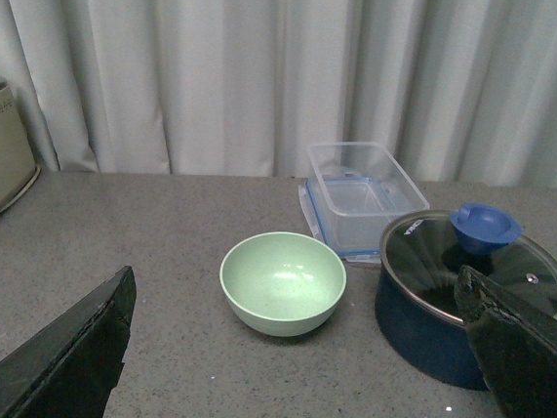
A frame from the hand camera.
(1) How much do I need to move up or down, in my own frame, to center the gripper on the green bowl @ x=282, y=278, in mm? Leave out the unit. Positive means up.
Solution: -257
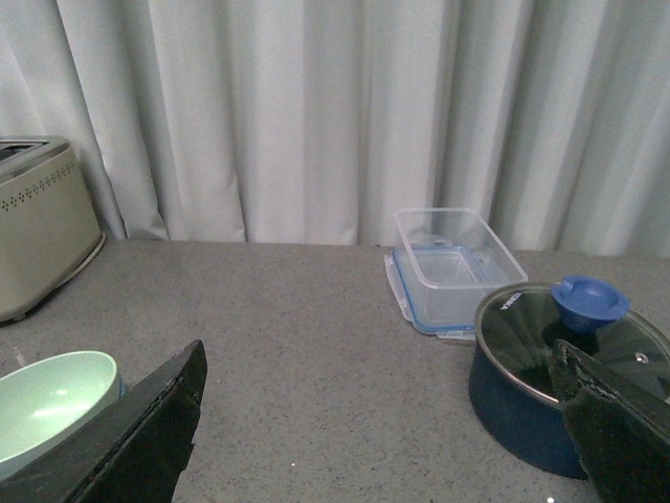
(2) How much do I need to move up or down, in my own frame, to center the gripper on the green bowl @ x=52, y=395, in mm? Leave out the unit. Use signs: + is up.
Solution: -237
